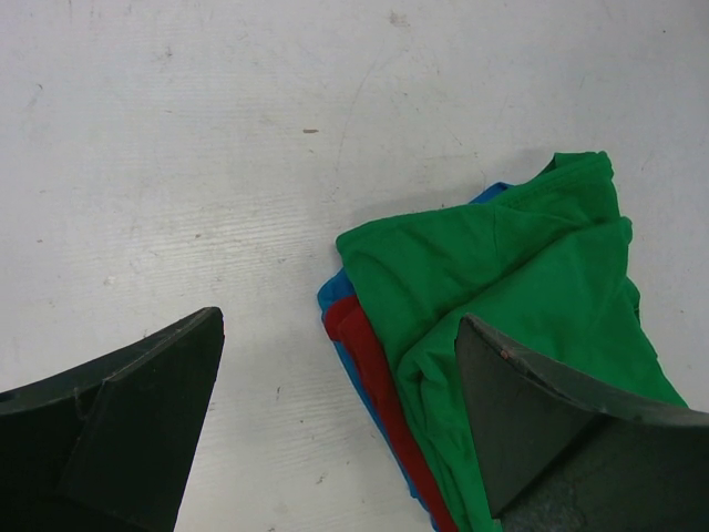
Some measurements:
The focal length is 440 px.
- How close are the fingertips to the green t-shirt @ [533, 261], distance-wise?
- around 19.6 cm
